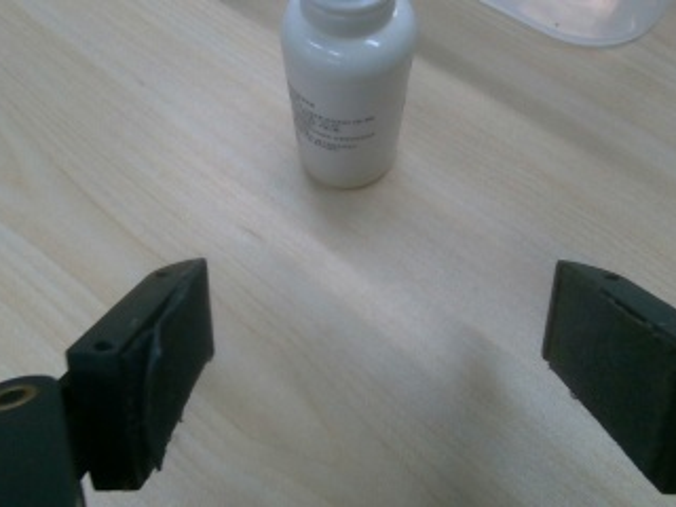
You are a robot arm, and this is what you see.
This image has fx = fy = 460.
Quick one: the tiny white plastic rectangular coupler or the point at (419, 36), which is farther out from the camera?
I can't find the tiny white plastic rectangular coupler in this picture.
Please give distance of the point at (51, 212) from the white bottle near (347, 89).
Looks like 102 mm.
